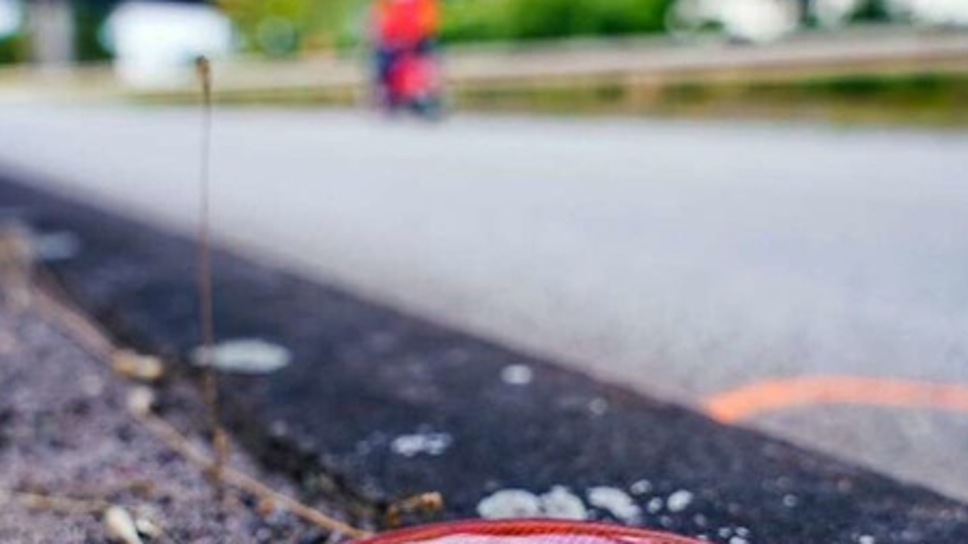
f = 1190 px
Operator: What's the range from the camera to the thin twig near [205, 274] in millimeters? Leave out the unit.
Robot: 226
Operator: Actual length of the thin twig near [205, 274], please. Measure in millimeters. Leave out the unit.
Robot: 83
